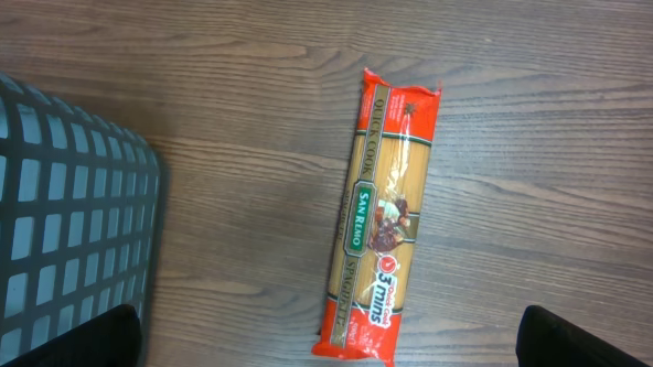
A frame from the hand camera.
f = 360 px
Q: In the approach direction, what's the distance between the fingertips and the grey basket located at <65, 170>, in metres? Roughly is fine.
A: Around 0.16 m.
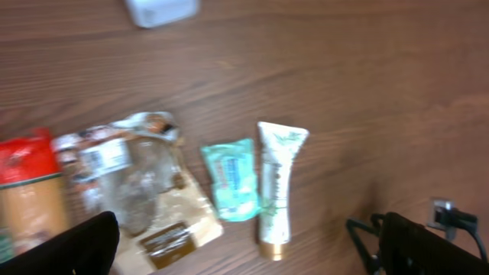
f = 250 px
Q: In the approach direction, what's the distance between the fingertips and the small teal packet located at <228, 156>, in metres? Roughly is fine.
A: Around 0.26 m.
